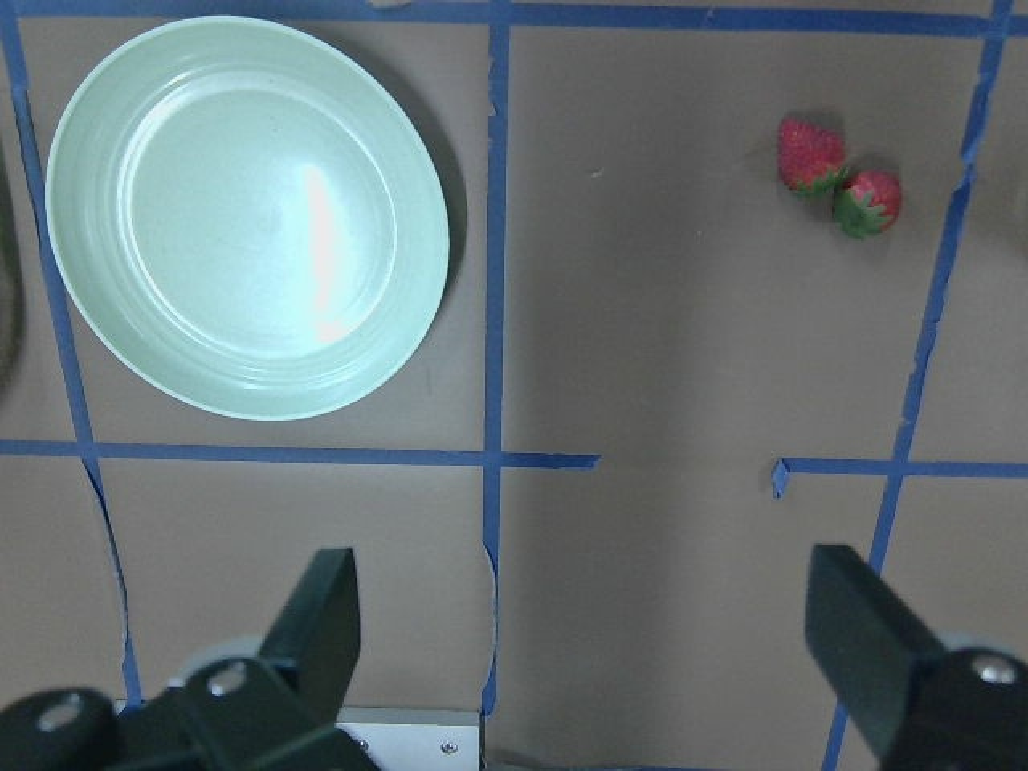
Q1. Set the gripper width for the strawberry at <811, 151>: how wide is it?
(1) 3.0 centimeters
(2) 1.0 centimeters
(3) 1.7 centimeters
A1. (1) 3.0 centimeters

